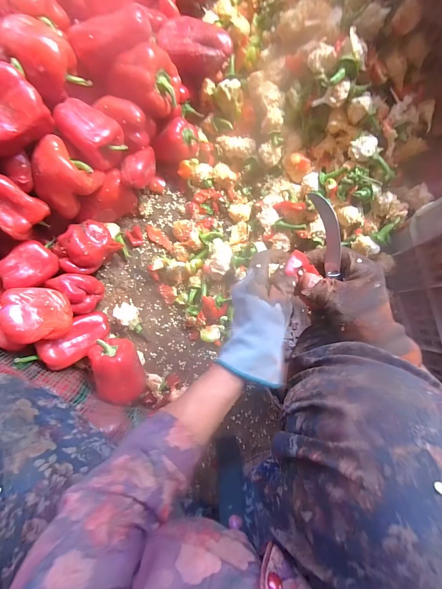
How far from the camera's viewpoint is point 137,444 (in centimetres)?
23.6

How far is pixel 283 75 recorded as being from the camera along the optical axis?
40.6cm

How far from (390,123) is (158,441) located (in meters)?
0.50

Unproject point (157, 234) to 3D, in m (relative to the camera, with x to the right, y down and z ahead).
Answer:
(-0.121, -0.114, 0.518)

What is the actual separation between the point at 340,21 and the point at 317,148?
145 millimetres

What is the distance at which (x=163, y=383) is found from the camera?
490 mm

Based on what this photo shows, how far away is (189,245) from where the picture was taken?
0.48 m

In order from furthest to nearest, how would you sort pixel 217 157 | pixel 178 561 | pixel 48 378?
1. pixel 217 157
2. pixel 48 378
3. pixel 178 561

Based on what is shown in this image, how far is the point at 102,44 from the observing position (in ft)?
1.16

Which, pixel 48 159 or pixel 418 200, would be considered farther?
pixel 418 200

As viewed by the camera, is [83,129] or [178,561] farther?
[83,129]

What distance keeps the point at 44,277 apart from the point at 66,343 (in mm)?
110

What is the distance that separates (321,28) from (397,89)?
140mm

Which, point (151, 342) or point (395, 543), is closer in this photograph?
point (395, 543)

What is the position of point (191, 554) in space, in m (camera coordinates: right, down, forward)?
(-0.017, 0.155, 0.162)

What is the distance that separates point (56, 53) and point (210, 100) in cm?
22.9

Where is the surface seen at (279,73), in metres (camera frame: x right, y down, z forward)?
(0.087, -0.329, 0.406)

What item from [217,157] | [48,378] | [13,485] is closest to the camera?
[13,485]

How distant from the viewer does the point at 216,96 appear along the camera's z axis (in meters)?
0.45

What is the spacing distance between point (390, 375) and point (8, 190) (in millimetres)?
455

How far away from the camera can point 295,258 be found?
287mm

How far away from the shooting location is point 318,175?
1.409 feet

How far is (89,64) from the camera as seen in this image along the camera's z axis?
36.8cm
